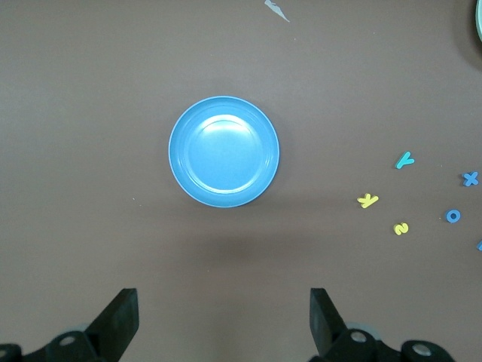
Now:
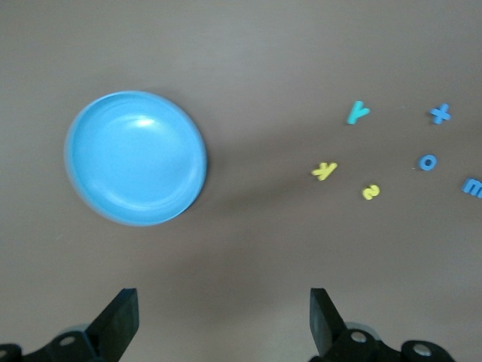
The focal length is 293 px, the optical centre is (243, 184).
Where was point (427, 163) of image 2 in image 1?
[452, 216]
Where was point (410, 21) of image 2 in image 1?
[460, 102]
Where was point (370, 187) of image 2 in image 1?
[401, 224]
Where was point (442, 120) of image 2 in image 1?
[471, 184]
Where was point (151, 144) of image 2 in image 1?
[236, 143]
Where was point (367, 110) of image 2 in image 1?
[413, 161]
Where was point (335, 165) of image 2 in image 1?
[377, 198]
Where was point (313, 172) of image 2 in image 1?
[358, 199]
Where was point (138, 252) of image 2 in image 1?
[194, 230]
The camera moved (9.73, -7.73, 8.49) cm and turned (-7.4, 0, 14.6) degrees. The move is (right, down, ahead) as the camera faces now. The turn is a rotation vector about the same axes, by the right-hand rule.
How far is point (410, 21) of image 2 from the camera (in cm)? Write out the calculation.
In image 1: (460, 102)
Lens distortion: small
Corrected for the turn = (460, 102) rotated by (7.4, 0, -14.6) degrees = (439, 3)
Shift in x = 439 - 410 = 29 px
Pixels from centre = 439 - 243 = 196 px
Depth = (focal length * move right - pixels from centre * move ahead) / shift = (293 * 9.73 - 196 * 8.49) / 29 = (2850.89 - 1664.04) / 29 = 1186.85 / 29 = 40.9 cm
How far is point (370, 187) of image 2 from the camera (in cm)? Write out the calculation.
In image 1: (401, 224)
Lens distortion: small
Corrected for the turn = (401, 224) rotated by (7.4, 0, -14.6) degrees = (401, 145)
Shift in y = 145 - 187 = -42 px
Pixels from centre = 145 - 184 = -39 px
Depth = (focal length * move down - pixels from centre * move ahead) / shift = (293 * (-7.73) - (-39) * 8.49) / (-42) = (-2264.89 - (-331.11)) / (-42) = -1933.78 / (-42) = 46.0 cm
